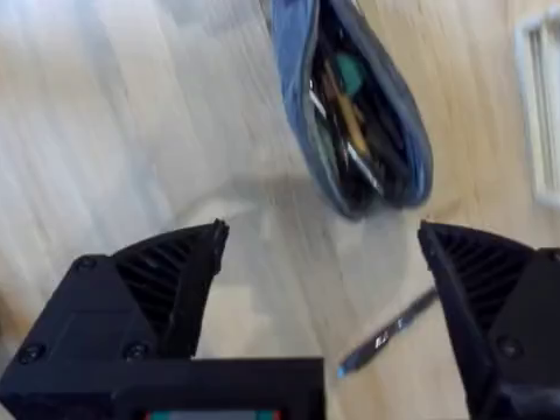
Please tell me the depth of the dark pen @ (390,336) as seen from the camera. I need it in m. 0.434 metres.
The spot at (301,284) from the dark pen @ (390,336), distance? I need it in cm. 10.8 centimetres.
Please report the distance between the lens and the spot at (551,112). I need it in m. 0.397 metres.
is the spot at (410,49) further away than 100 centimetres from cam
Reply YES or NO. NO.
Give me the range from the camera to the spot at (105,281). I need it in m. 0.143 metres.
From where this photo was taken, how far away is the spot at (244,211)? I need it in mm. 417 millimetres.
